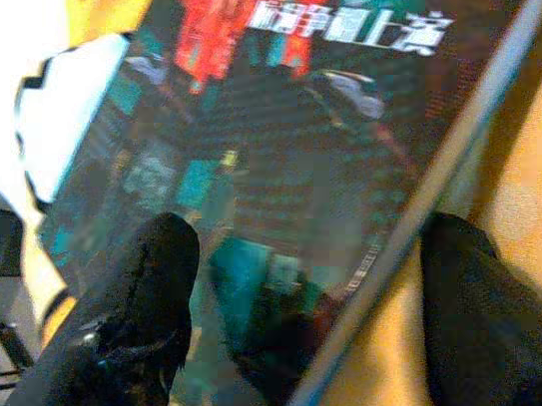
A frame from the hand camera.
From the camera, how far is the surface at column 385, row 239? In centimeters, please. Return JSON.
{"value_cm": 8.3}
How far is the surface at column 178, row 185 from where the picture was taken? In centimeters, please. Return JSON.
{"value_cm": 12.9}
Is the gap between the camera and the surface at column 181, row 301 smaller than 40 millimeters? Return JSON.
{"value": false}
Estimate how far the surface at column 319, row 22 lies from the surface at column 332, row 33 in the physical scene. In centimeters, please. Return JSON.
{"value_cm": 0.6}
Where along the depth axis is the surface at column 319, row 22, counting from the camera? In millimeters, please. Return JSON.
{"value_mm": 105}
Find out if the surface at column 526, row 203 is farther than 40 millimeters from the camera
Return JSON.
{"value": true}
